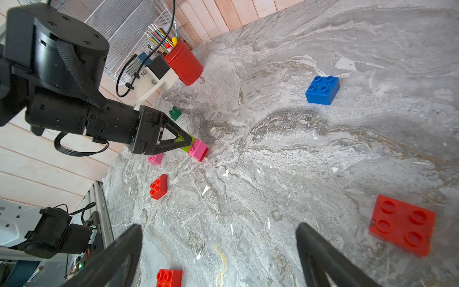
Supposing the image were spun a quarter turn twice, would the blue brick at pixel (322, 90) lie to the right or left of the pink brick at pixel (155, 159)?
left
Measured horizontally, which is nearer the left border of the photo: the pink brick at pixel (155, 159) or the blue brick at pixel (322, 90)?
the pink brick
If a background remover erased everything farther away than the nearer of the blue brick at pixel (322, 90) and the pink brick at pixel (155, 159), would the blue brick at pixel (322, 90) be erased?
no
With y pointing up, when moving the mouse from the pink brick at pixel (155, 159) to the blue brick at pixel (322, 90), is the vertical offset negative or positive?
positive
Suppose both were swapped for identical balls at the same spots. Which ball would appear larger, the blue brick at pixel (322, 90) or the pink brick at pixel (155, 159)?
the blue brick
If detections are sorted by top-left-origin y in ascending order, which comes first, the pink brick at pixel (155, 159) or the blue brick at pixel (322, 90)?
the blue brick
